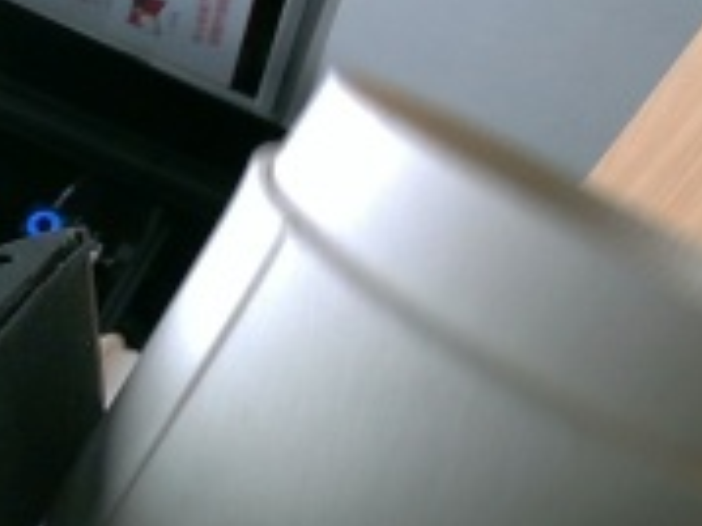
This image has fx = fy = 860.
From point (x=500, y=29) to the cup at (x=472, y=465) it is 171 cm.
Checking the cup at (x=472, y=465) against point (x=25, y=206), the one with less depth is the cup at (x=472, y=465).
Straight-line distance, point (x=272, y=249) to point (x=625, y=21): 168 cm.
The z-distance from the camera to point (x=272, y=249) is 6 cm.
From the viewpoint, point (x=5, y=225) is farther than point (x=625, y=21) by approximately 29 cm.
